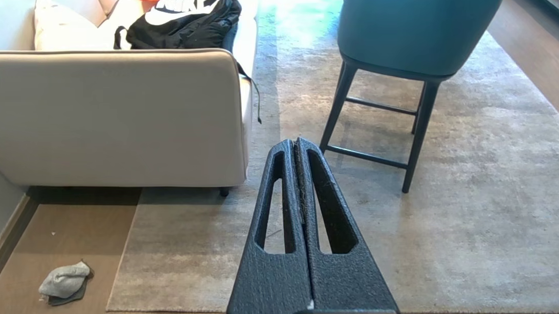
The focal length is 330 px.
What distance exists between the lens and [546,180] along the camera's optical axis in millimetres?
1412

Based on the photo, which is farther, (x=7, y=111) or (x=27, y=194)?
(x=27, y=194)

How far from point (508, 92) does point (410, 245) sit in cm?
117.2

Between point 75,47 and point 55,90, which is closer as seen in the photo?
point 55,90

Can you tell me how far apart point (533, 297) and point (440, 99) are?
3.245 feet

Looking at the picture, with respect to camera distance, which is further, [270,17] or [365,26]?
[270,17]

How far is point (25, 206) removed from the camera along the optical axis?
1199mm

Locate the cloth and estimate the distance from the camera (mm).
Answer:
(65, 282), 994 mm

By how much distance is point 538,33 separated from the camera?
7.312ft

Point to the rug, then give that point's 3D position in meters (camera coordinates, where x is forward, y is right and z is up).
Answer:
[451, 233], at (1.228, 0.631, -0.282)

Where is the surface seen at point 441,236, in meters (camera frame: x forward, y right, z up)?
(1.216, 0.588, -0.293)

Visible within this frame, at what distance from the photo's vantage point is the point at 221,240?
1.178m

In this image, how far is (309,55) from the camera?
6.515 feet

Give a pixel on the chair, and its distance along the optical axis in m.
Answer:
(415, 24), 0.880 m

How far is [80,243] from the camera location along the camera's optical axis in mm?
1159

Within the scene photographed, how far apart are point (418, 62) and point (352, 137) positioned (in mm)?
614

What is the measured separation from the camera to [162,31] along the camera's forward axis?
115.4 cm

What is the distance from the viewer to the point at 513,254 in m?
1.183

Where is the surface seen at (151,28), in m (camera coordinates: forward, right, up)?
(1.149, -0.454, 0.451)

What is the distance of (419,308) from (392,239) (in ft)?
0.792
